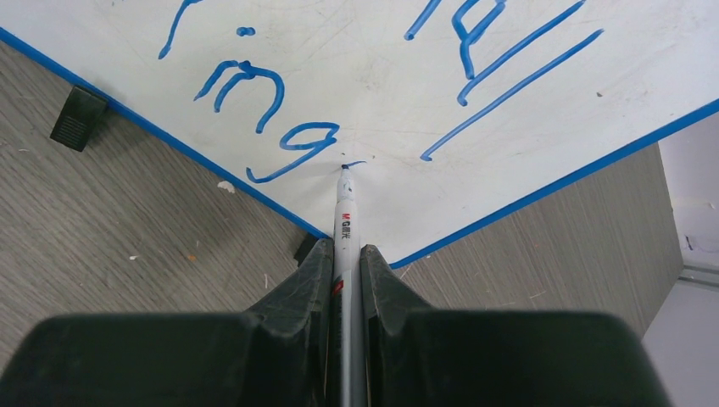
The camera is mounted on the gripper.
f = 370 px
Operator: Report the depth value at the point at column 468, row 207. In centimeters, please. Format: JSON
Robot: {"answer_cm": 19.8}
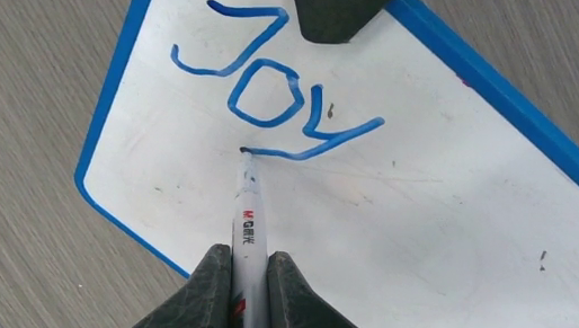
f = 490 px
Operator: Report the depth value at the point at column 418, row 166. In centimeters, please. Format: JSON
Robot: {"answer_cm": 15.5}
